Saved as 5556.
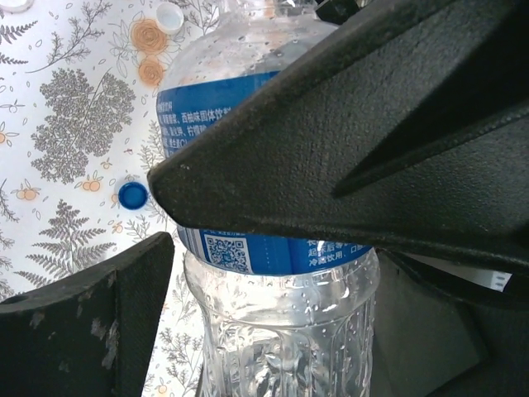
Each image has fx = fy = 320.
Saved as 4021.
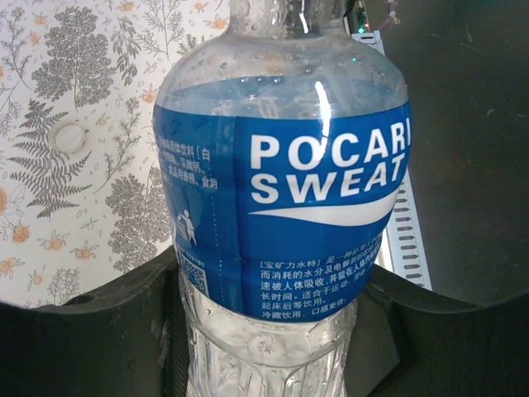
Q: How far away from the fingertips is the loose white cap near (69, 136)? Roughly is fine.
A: Distance is 36 centimetres.
